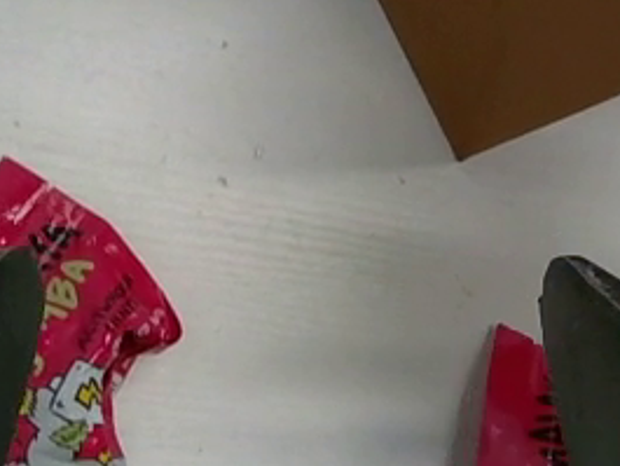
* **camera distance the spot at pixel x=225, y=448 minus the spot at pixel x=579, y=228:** -3.5 inches
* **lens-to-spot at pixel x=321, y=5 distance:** 15.2 inches
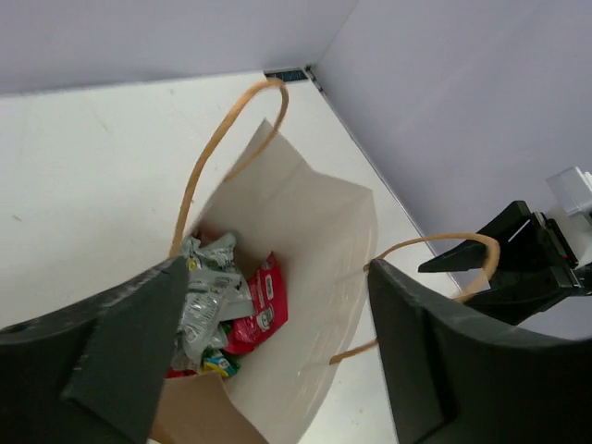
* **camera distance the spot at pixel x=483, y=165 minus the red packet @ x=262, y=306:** 10.0 inches
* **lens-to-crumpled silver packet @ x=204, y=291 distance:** 14.8 inches
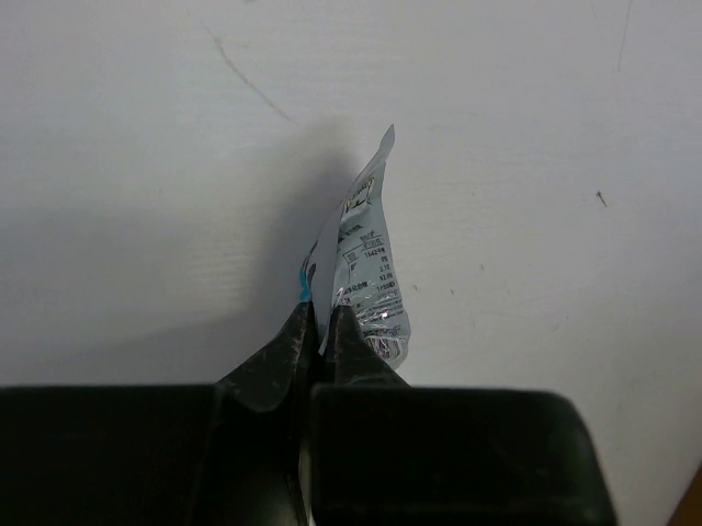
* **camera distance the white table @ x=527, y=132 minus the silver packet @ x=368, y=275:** 2.6 inches
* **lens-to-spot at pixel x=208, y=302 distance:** 6.0 inches
